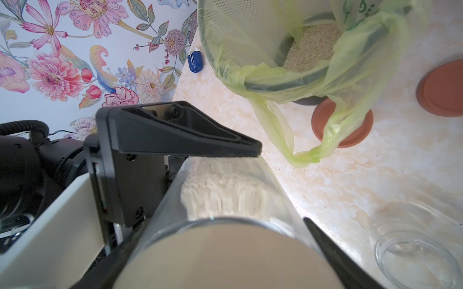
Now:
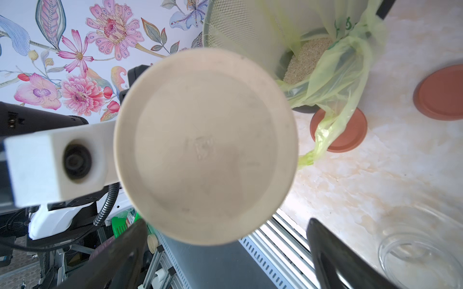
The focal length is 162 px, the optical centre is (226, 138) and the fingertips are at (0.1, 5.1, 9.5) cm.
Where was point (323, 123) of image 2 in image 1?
[335, 117]
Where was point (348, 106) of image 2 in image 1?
[368, 97]
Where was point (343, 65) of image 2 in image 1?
[370, 48]
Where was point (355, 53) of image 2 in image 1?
[387, 33]
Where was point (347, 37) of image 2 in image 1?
[378, 14]
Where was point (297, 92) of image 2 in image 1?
[311, 80]
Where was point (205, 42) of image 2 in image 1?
[200, 18]
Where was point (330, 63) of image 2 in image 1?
[355, 46]
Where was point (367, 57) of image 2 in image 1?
[402, 38]
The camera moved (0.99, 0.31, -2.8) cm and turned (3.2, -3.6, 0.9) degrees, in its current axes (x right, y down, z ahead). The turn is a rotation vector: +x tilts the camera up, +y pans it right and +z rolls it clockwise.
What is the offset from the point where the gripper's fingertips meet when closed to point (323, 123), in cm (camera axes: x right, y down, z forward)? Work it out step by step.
In image 1: (335, 117)
Lens distortion: small
With the camera's turn undone = (335, 117) rotated by (-3.2, 3.6, -0.9) degrees = (349, 124)
Parallax in x = 349 - 323 = 26 px
Pixels from centre = 349 - 226 = 123 px
Depth = (focal length * move right - pixels from centre * move ahead) / parallax = (162 * 0.99 - 123 * (-2.8)) / 26 = (160.38 - (-344.4)) / 26 = 504.78 / 26 = 19.4 cm
Right of the camera ~ 11.7 cm
Down from the camera ~ -1.6 cm
From the fingertips = (right, down, depth) - fingertips = (11.7, -1.6, 19.4) - (0.1, 5.1, 9.5) = (11.6, -6.7, 9.9) cm
Is that point where the fingertips would close? no
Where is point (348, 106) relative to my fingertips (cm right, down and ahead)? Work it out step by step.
In image 1: (368, 97)
Lens distortion: small
With the camera's turn undone = (368, 97) rotated by (-3.2, 3.6, -0.9) degrees = (384, 102)
Parallax in x = 384 - 348 = 36 px
Pixels from centre = 384 - 226 = 158 px
Depth = (focal length * move right - pixels from centre * move ahead) / parallax = (162 * 0.99 - 158 * (-2.8)) / 36 = (160.38 - (-442.4)) / 36 = 602.78 / 36 = 16.7 cm
Right of the camera ~ 12.7 cm
Down from the camera ~ -3.1 cm
From the fingertips = (right, down, depth) - fingertips = (12.7, -3.1, 16.7) - (0.1, 5.1, 9.5) = (12.6, -8.2, 7.2) cm
Is that point where the fingertips would close? no
